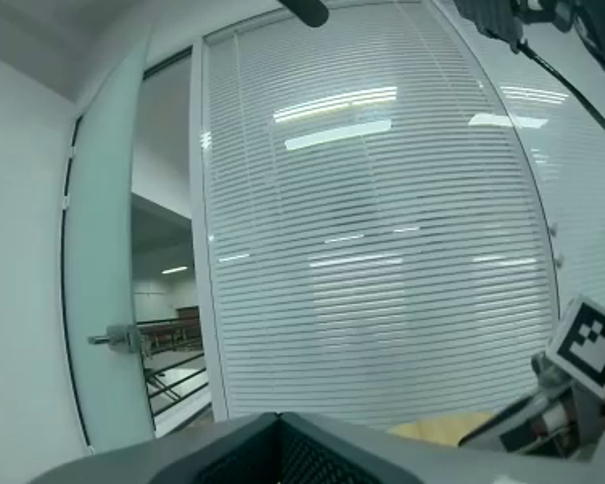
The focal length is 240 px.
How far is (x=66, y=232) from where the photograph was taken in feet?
3.196

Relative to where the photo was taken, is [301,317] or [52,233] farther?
[52,233]

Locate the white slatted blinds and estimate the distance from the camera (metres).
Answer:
[391, 274], 0.689 metres

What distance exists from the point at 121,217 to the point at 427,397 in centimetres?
101.9

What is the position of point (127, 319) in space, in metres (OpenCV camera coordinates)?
(-0.446, 0.188, 0.502)

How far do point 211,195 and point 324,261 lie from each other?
446 millimetres

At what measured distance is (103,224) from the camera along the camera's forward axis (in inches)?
25.10

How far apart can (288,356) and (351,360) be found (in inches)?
7.46

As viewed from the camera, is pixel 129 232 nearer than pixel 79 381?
Yes

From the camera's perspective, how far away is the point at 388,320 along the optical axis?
0.665 meters

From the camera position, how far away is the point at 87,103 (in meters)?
1.067

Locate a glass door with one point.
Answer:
(110,322)

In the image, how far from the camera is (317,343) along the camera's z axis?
0.681 metres

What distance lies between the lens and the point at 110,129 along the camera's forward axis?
73.3 cm

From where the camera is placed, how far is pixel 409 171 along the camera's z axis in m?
0.737

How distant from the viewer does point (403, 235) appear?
0.705m

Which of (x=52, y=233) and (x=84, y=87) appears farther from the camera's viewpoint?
(x=84, y=87)

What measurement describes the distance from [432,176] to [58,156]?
184.1 centimetres

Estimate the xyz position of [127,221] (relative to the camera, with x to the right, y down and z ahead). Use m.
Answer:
(-0.448, -0.070, 0.539)
